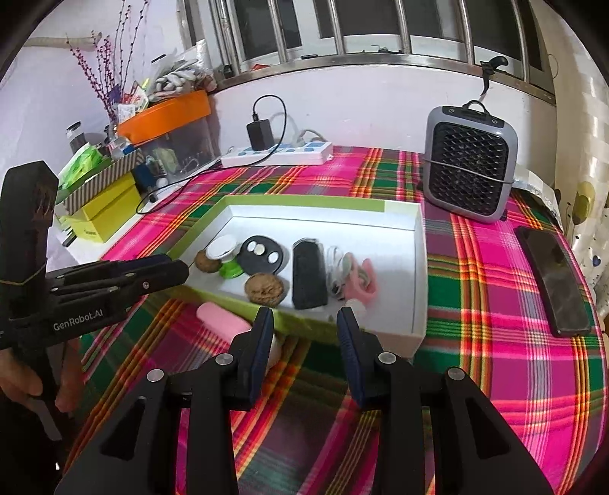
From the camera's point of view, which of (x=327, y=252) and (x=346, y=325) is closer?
(x=346, y=325)

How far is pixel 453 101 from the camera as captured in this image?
0.32 meters

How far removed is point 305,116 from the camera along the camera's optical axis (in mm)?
479

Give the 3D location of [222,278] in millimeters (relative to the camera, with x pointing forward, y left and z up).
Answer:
(229, 82, -24)

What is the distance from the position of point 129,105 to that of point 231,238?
1.737 ft

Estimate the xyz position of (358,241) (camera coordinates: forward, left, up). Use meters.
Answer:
(0.238, -0.058, 0.014)

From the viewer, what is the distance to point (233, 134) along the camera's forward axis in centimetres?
58.0

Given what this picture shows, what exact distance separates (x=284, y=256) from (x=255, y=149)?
34.7cm

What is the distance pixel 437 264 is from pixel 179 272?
0.23 metres

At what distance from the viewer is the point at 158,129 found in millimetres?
407

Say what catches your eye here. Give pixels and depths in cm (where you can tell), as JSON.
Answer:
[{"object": "black disc", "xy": [263, 254], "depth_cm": 21.9}, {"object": "black case", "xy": [309, 278], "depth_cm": 18.6}, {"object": "grey fan heater", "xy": [470, 168], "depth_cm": 20.1}, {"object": "pink eraser", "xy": [223, 324], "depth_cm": 16.4}, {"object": "white ball", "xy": [275, 350]}, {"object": "white-and-green spool", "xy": [225, 251], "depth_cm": 20.7}]

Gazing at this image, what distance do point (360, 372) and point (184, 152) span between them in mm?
630

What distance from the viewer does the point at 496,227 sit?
223 mm

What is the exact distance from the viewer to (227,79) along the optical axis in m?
0.47

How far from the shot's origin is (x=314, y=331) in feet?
0.50

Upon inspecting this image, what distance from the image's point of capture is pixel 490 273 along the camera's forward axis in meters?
0.18

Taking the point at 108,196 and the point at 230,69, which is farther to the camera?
the point at 230,69

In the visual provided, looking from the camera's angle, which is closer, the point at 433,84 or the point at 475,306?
the point at 475,306
